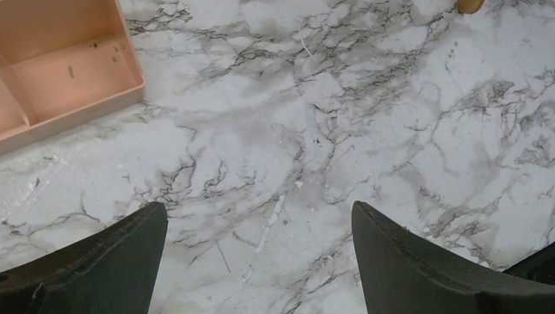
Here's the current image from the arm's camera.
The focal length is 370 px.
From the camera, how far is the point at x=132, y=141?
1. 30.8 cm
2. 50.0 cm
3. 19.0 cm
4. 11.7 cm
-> 1
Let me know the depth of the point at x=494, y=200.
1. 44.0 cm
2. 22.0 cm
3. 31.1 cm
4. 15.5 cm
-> 1
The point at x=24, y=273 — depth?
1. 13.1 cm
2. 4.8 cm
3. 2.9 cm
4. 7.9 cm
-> 4
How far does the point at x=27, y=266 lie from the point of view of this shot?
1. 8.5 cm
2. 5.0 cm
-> 1
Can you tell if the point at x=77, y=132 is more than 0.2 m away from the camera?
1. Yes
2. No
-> 1
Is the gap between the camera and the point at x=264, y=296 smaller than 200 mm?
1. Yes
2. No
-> 2
